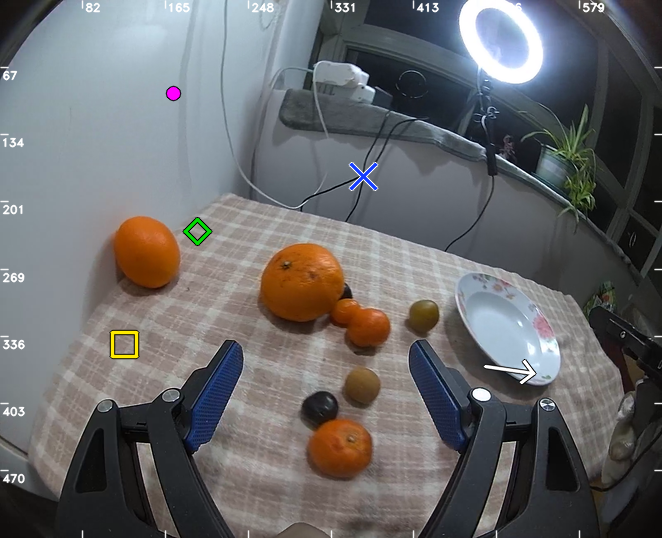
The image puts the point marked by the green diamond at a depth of 29.9 centimeters.
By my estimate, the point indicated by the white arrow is 19.8 centimeters from the camera.
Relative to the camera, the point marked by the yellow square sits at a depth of 15.5 centimeters.
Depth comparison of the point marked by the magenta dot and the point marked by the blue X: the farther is the point marked by the blue X.
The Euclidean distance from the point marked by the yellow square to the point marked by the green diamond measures 18.3 centimeters.
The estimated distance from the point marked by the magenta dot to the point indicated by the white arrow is 51.1 centimeters.
